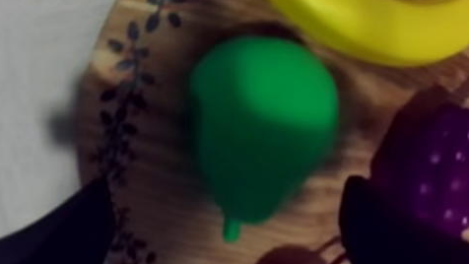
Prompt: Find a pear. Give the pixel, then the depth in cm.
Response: (263, 119), 13.8cm

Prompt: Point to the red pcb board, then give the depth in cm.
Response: No red pcb board in view, so I can't say.

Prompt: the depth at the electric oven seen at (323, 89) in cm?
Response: I can't see the electric oven here.

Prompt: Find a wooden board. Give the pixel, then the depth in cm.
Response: (146, 154), 17.5cm

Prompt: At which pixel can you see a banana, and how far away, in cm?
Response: (364, 3), 14.5cm

